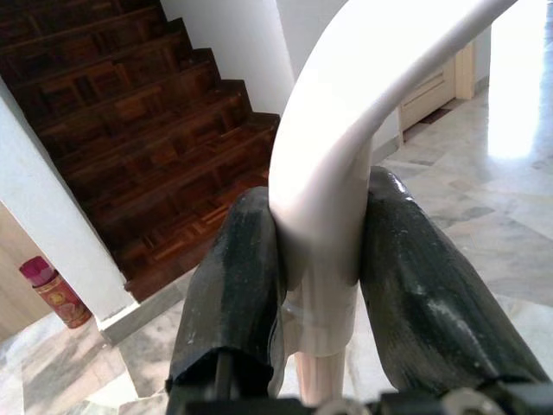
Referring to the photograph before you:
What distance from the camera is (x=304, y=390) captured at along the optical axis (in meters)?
0.123

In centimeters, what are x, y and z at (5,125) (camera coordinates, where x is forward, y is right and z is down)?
(87.6, -68.4, -18.8)

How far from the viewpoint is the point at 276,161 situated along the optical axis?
0.236 ft

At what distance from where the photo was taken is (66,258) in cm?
102.3

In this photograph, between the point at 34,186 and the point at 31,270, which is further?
the point at 31,270

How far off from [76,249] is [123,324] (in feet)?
1.030

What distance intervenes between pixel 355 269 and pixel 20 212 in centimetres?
110.9

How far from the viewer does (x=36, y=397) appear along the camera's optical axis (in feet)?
3.568

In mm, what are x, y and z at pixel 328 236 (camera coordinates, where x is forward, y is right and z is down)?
(71, 10, 7)

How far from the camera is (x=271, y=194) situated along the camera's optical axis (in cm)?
7.4

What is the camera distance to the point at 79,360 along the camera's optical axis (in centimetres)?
116.6

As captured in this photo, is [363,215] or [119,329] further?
[119,329]

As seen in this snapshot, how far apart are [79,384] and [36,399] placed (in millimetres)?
139

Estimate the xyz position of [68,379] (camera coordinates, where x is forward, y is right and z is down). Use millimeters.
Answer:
(1106, -666, 568)

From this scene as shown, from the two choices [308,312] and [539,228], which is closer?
[308,312]

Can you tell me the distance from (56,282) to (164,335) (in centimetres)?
44.9

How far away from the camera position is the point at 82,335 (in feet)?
4.145

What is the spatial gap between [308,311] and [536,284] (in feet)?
3.678

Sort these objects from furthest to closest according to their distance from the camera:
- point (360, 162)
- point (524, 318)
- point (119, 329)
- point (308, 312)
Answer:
1. point (119, 329)
2. point (524, 318)
3. point (308, 312)
4. point (360, 162)

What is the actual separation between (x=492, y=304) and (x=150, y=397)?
1.101 m

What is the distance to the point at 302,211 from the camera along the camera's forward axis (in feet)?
0.224

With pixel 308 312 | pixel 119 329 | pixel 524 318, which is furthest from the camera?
pixel 119 329

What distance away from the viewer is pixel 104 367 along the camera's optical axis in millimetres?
1107
